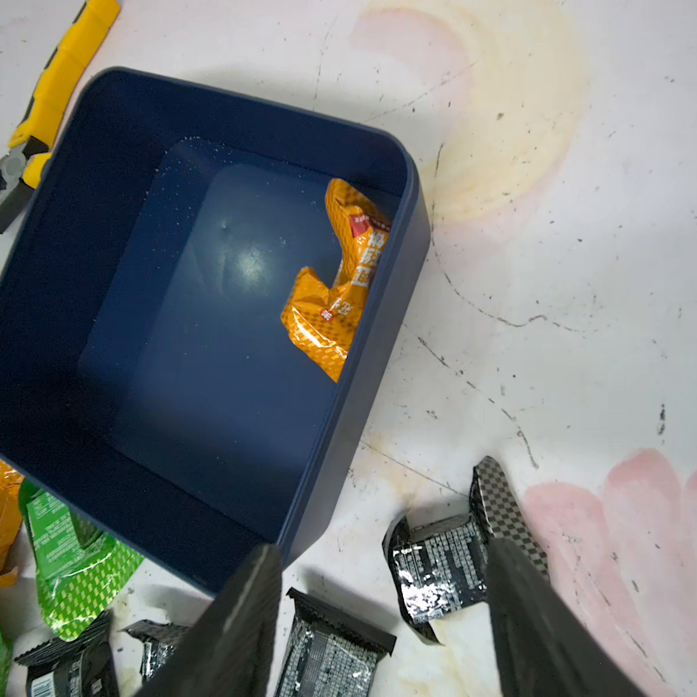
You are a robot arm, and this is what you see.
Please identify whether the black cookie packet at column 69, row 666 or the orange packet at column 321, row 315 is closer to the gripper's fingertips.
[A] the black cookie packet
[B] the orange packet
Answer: B
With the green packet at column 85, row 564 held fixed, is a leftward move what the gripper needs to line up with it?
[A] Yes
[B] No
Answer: A
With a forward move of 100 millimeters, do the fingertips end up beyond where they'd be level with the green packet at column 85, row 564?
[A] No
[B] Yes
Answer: B
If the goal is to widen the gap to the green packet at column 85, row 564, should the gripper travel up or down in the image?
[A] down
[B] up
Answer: B
